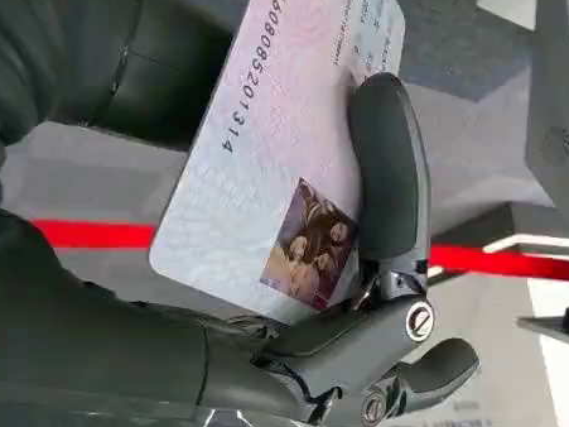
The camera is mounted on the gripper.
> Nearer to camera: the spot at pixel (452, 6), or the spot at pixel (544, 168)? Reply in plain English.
In the depth comparison of the spot at pixel (452, 6) and the spot at pixel (544, 168), the closer one is the spot at pixel (544, 168).
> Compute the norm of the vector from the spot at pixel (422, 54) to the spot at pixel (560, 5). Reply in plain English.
Measured point to point, the spot at pixel (422, 54) and the spot at pixel (560, 5) are 0.56 m apart.
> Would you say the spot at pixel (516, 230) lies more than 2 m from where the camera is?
Yes
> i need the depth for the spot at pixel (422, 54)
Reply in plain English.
The depth at the spot at pixel (422, 54) is 1.74 m.
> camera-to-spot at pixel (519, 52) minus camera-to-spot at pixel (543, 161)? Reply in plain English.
Behind the spot at pixel (543, 161), at a greater camera distance, sits the spot at pixel (519, 52), by 0.47 m.
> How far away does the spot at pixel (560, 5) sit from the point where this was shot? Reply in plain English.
The depth of the spot at pixel (560, 5) is 1.22 m.
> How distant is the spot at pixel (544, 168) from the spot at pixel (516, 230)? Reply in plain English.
A string stretched from the spot at pixel (516, 230) to the spot at pixel (544, 168) would measure 2.00 m.
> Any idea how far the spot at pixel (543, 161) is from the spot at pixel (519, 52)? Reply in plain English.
The distance of the spot at pixel (543, 161) from the spot at pixel (519, 52) is about 0.65 m.
